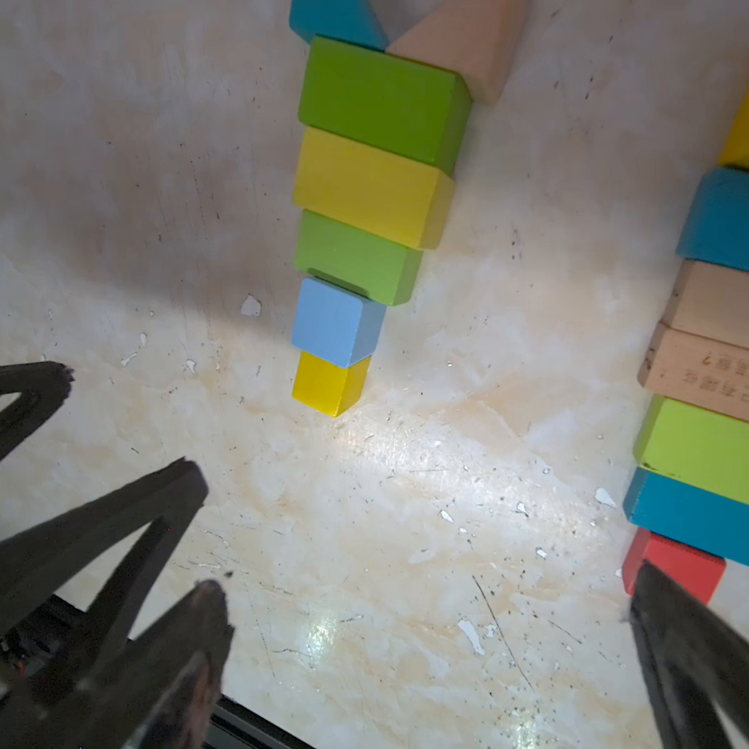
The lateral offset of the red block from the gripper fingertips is 0.110 metres to the right.
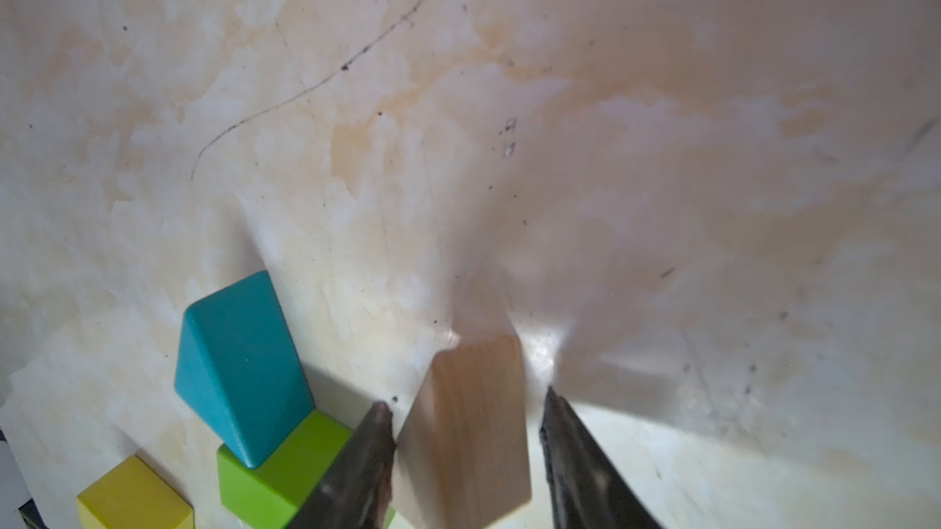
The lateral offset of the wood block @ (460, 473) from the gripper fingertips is 0.002 metres to the left.
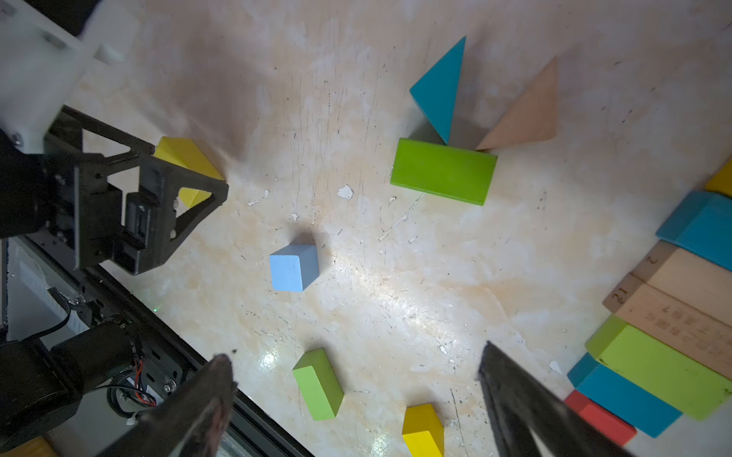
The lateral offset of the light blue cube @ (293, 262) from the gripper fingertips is 0.054 metres to the left.
